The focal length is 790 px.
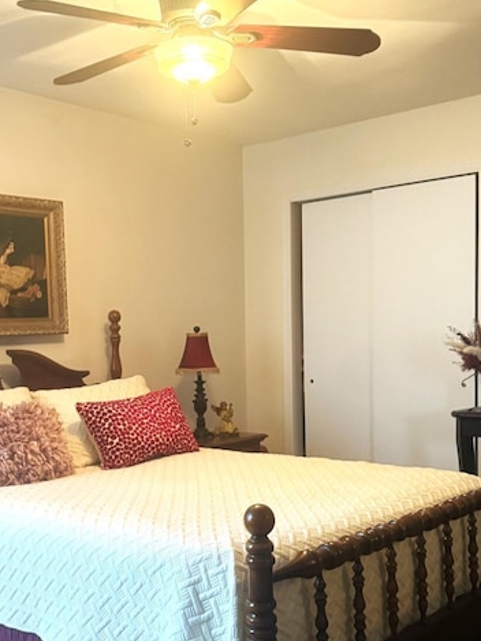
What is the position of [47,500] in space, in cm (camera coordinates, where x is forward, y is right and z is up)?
(264, -66, -62)

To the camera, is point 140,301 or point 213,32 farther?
point 140,301

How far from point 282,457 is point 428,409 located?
137 cm

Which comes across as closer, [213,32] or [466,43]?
[213,32]

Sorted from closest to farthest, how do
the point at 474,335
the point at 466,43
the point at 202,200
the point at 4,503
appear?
the point at 4,503, the point at 466,43, the point at 474,335, the point at 202,200

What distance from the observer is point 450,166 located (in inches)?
179

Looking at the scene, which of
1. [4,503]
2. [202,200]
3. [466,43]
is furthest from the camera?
[202,200]

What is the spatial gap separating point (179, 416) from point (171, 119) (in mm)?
1858

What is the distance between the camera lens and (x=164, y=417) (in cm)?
375

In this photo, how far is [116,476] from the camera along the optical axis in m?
3.17

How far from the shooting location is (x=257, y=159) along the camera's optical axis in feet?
17.7

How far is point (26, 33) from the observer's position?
3.31m

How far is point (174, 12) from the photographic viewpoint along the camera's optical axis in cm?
276

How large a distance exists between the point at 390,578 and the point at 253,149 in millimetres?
3610

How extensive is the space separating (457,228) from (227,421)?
5.55 ft

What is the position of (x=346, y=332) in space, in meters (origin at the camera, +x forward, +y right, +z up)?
(5.05, 0.66, -0.09)

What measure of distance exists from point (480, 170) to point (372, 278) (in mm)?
867

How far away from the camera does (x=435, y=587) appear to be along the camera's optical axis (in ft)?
8.62

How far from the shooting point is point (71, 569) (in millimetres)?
2261

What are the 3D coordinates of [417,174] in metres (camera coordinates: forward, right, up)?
(4.69, 1.00, 0.82)

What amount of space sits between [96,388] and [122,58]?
167 centimetres

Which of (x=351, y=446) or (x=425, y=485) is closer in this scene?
(x=425, y=485)

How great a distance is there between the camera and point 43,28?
326 centimetres
